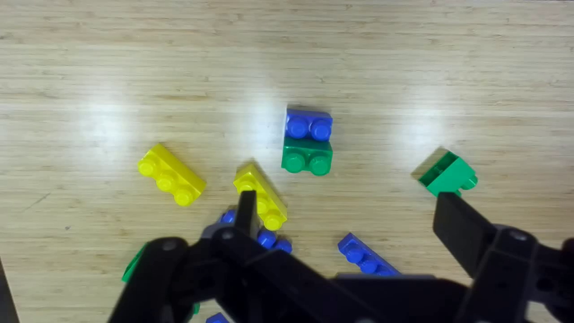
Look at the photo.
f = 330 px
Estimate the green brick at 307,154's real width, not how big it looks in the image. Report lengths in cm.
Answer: Roughly 4.2 centimeters
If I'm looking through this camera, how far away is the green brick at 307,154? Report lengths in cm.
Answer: Roughly 41.1 centimeters
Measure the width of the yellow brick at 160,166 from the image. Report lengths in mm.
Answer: Roughly 51 millimeters
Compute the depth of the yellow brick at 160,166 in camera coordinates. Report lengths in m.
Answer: Roughly 0.460 meters
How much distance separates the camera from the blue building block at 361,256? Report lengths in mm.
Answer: Roughly 521 millimeters
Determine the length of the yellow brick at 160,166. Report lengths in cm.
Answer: Roughly 9.3 centimeters
